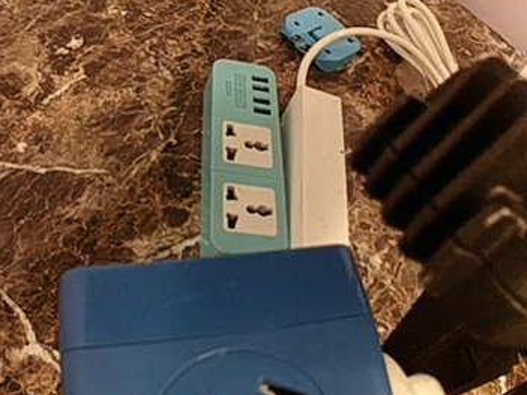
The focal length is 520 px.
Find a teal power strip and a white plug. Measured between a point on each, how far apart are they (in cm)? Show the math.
Teal power strip: at (243, 173), depth: about 32.9 cm
White plug: at (314, 138), depth: about 33.8 cm
Difference in the image plane: about 5.3 cm
Depth difference = 33.8 - 32.9 = 0.9 cm
Distance = sqrt(difference in the image plane^2 + depth difference^2) = sqrt(5.3^2 + 0.9^2) = 5.4 cm
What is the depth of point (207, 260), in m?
0.09
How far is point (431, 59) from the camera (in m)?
0.46
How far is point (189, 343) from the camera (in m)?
0.08
